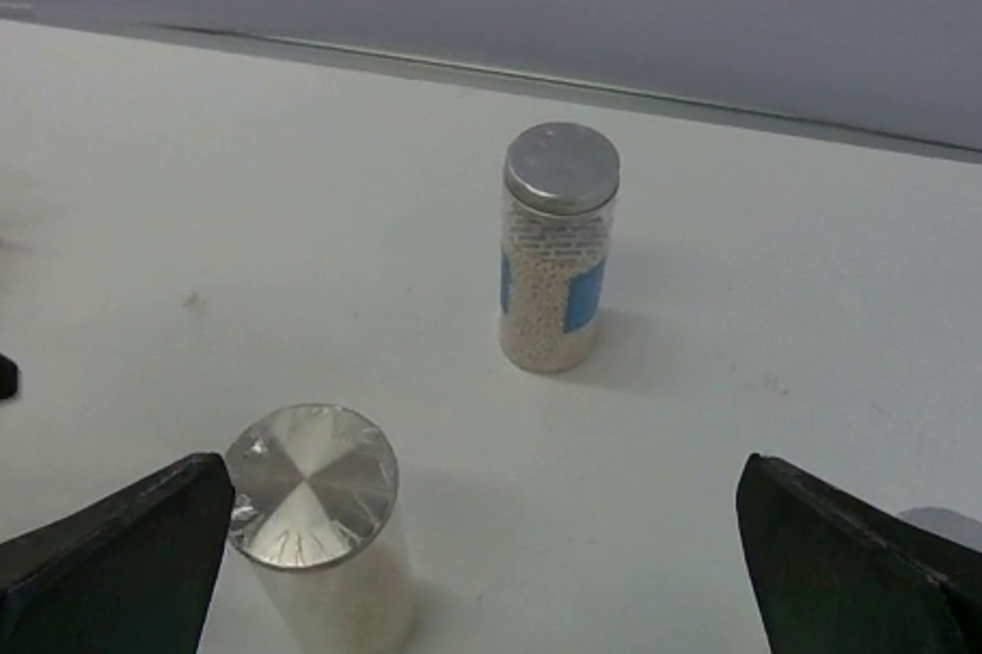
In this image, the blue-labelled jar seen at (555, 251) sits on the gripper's right.
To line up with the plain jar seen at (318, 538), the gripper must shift left.
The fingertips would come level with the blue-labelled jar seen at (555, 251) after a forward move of 24 cm.
